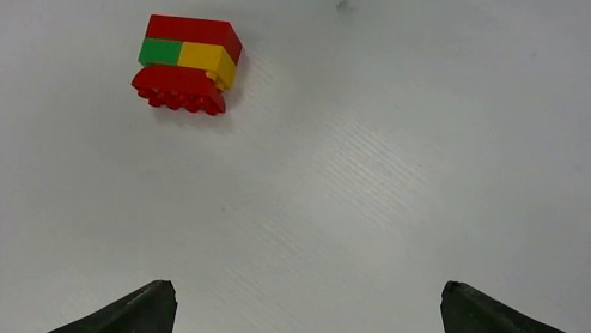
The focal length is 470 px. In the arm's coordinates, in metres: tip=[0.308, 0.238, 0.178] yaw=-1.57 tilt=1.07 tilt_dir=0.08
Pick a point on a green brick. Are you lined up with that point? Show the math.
Green brick: at (157, 50)
Where the gripper would land if it went straight down: (347, 310)
Error right in the picture: about -0.132 m
Error up in the picture: about 0.185 m
Picture right, in the arm's axes = (cos(yaw), sin(yaw)) = (cos(-1.57), sin(-1.57)) = (0.001, -1.000)
Picture up, in the arm's axes = (-sin(yaw), cos(yaw)) = (1.000, 0.001)
Move = error right * picture right + error up * picture up = -0.132 * (0.001, -1.000) + 0.185 * (1.000, 0.001) = (0.185, 0.132) m
Goal = tip + move = (0.308, 0.238) + (0.185, 0.132) = (0.493, 0.370) m
Length of the move = sqrt(0.185^2 + 0.132^2) = 0.227 m
Lined up (within 0.02 m)? 0.227 >= 0.02, so no
